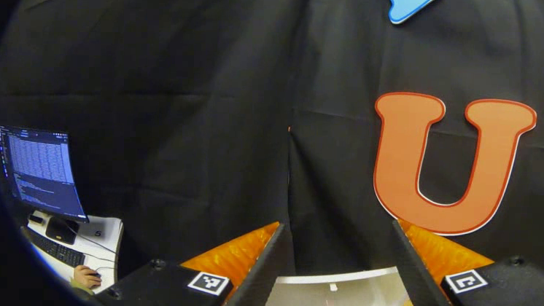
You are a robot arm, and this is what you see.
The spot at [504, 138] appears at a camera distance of 20.8 centimetres.
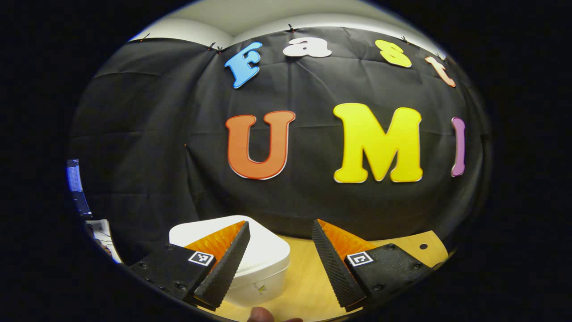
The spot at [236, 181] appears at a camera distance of 56.4 centimetres.
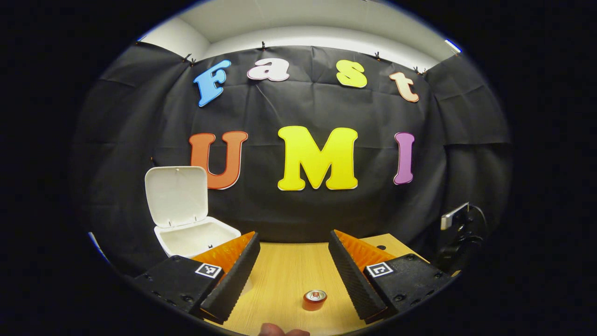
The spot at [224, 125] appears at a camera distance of 59.3 centimetres.
